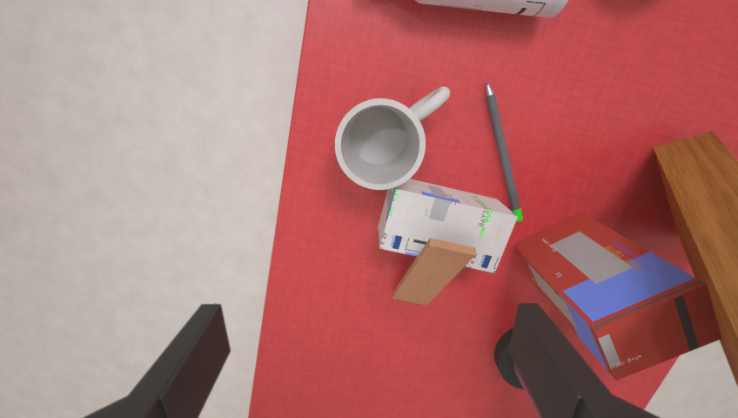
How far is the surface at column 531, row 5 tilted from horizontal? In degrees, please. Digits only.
61
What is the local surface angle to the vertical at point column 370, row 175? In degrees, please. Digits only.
3
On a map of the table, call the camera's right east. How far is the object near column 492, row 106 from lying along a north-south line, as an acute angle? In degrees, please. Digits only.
19
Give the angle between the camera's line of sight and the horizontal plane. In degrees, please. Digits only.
71
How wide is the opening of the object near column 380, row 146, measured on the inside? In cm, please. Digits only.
6.4
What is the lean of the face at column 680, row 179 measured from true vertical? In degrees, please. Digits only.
0
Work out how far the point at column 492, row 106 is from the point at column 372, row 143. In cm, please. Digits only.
11.7
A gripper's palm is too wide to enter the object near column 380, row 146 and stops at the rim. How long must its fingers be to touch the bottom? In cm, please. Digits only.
6.1
